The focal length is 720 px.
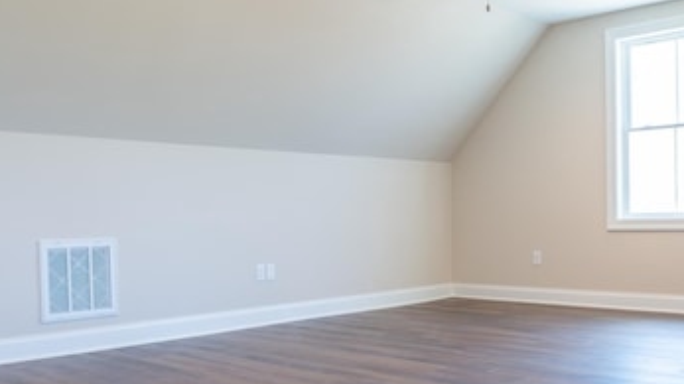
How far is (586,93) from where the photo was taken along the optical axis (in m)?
6.18

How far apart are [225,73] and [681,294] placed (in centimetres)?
391

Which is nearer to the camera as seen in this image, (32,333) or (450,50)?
(32,333)

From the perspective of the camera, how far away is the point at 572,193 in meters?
6.25

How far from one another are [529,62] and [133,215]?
3.77 meters

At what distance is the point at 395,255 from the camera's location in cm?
665

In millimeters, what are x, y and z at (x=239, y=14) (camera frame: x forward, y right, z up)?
(4456, -615, 1067)

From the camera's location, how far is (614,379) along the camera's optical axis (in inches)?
133

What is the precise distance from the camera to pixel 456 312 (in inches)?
236

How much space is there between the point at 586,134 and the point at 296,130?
2.53m

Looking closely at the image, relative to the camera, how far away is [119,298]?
4.74m

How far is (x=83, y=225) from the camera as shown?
461 cm

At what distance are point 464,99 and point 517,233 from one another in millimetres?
1340

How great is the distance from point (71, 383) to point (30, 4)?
192cm

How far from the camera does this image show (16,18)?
12.4 feet

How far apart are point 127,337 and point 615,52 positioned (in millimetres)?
4470

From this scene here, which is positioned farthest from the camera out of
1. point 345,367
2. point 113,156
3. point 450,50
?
point 450,50

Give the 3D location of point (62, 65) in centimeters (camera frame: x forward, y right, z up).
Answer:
(416, -157, 70)

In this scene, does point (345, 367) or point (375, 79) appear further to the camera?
point (375, 79)

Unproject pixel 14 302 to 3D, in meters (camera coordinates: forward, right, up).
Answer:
(4.29, -1.93, -0.66)

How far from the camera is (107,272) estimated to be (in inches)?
185

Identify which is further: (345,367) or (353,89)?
(353,89)

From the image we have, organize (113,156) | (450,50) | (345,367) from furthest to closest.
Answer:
1. (450,50)
2. (113,156)
3. (345,367)
